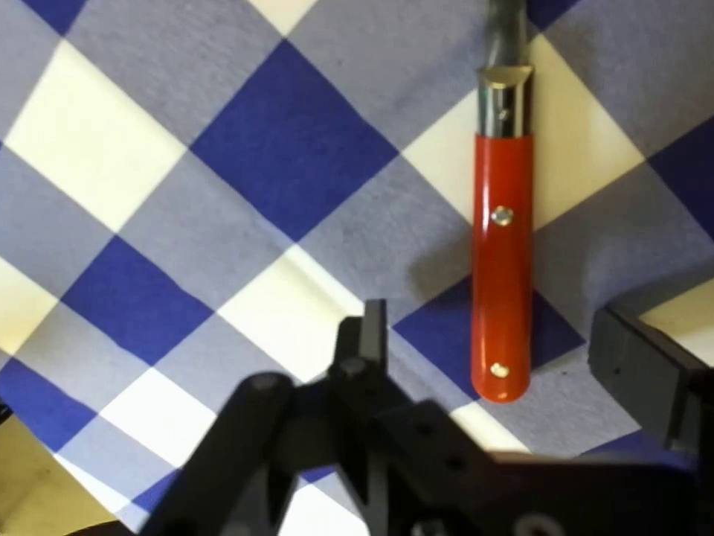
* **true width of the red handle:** 1.6 centimetres
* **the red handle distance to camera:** 13.4 centimetres
